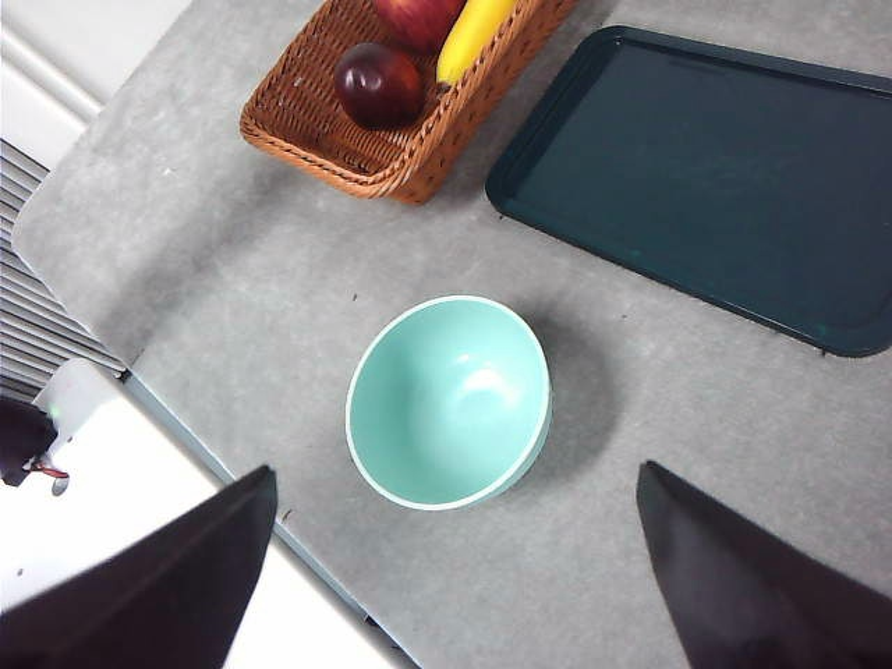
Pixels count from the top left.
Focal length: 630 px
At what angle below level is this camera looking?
56°.
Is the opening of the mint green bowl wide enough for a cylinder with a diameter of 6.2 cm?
Yes.
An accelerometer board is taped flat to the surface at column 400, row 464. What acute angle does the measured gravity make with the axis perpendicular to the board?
79°.
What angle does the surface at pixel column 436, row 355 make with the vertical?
23°.
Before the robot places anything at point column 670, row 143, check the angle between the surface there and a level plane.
1°.
